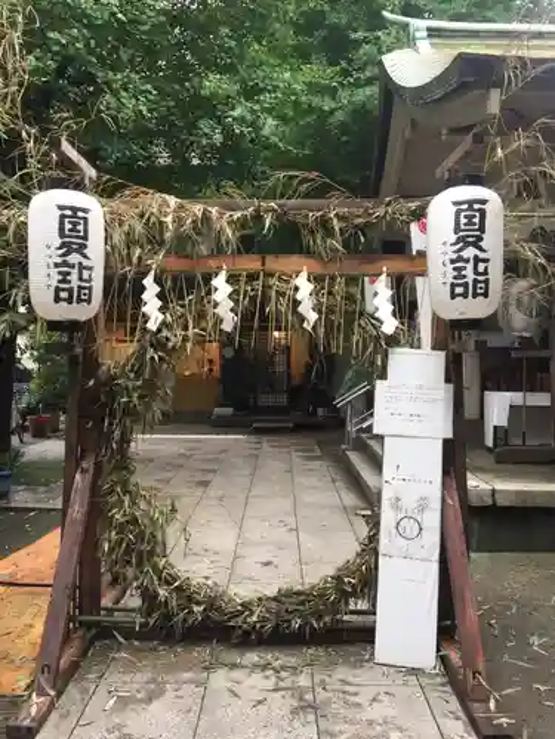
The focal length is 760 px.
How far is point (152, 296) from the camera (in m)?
4.574
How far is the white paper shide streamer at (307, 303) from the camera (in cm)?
462.5
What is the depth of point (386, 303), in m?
4.559
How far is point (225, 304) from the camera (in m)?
4.609
